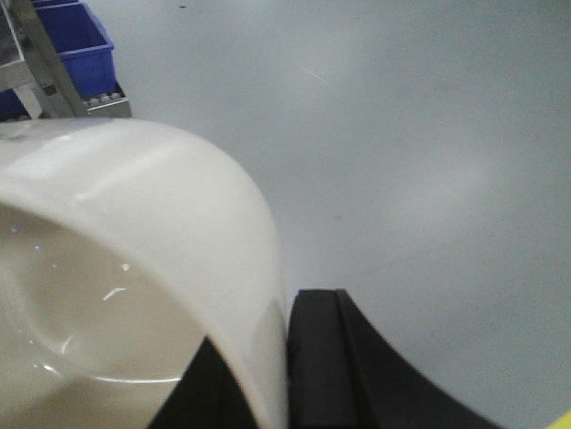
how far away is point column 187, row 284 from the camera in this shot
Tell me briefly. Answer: Along the camera's viewing axis, point column 187, row 284 is 9.8 cm out.
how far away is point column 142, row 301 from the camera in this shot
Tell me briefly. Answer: Along the camera's viewing axis, point column 142, row 301 is 16.7 cm out.
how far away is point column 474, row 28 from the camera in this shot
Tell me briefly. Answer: Along the camera's viewing axis, point column 474, row 28 is 341.7 cm out.
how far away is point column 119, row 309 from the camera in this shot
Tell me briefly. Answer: Along the camera's viewing axis, point column 119, row 309 is 16.9 cm out.
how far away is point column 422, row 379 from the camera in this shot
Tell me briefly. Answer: Along the camera's viewing axis, point column 422, row 379 is 8.3 cm out.
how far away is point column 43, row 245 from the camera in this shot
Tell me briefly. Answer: Along the camera's viewing axis, point column 43, row 245 is 16.0 cm out.
